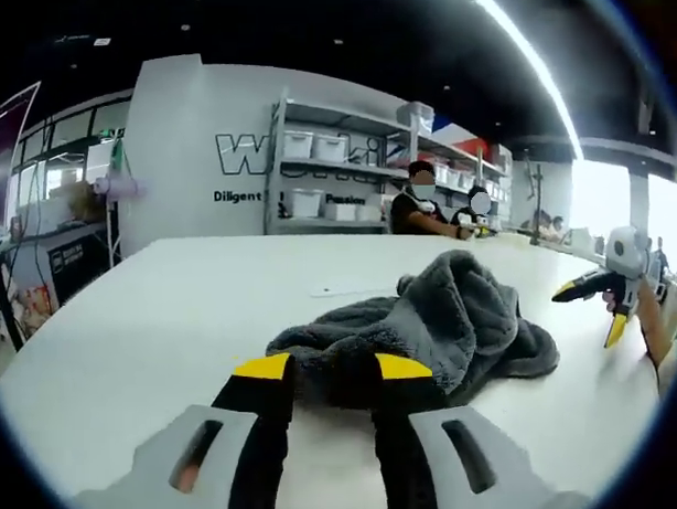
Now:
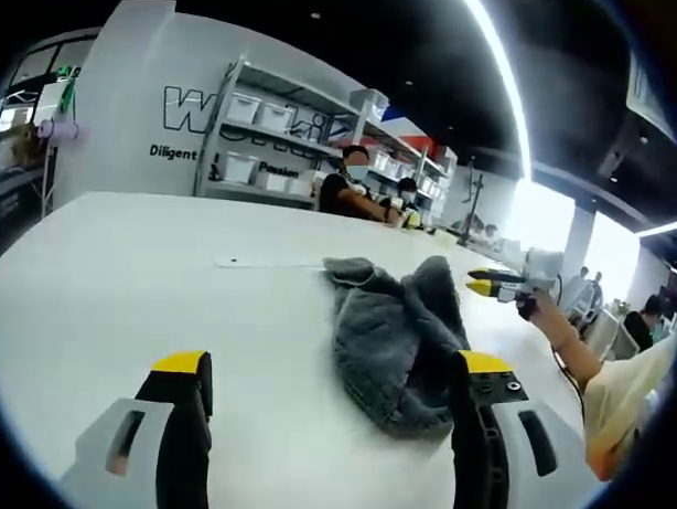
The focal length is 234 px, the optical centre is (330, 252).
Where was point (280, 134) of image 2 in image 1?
[339, 163]
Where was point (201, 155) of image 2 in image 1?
[266, 195]
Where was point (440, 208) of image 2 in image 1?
[507, 210]
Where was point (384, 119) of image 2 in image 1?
[434, 130]
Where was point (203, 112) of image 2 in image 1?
[259, 154]
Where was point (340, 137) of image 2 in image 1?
[397, 157]
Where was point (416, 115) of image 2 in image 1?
[462, 119]
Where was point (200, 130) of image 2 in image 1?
[260, 172]
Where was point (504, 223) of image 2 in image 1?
[568, 212]
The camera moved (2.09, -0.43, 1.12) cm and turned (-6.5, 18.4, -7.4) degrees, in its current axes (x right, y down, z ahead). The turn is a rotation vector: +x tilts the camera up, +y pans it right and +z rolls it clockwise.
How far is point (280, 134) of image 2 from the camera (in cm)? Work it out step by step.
In image 1: (339, 163)
Lens distortion: too large to triangulate
Depth by eye ≈ 190.5 cm
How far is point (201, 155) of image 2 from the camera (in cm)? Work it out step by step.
In image 1: (266, 195)
Lens distortion: too large to triangulate
Depth by eye ≈ 203.8 cm
